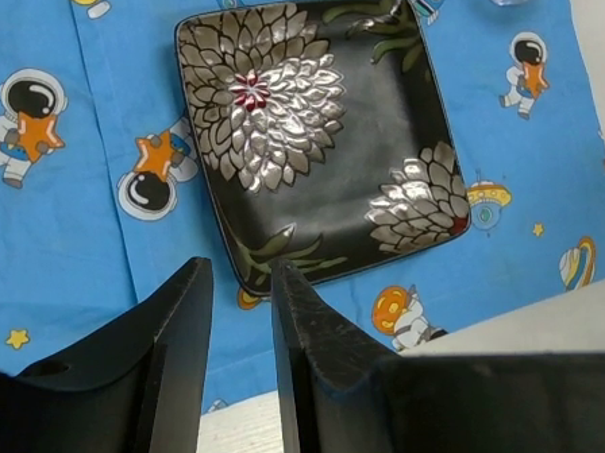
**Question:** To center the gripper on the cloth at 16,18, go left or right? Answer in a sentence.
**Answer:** The cloth at 16,18 lies to the gripper's left.

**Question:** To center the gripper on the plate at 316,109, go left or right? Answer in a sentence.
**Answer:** The plate at 316,109 lies to the gripper's right.

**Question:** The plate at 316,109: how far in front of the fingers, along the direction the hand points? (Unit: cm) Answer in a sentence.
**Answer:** Looking down the gripper's axis, the fingertips are behind the plate at 316,109 by 21.8 cm.

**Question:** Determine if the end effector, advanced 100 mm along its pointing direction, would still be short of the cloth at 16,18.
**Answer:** Yes

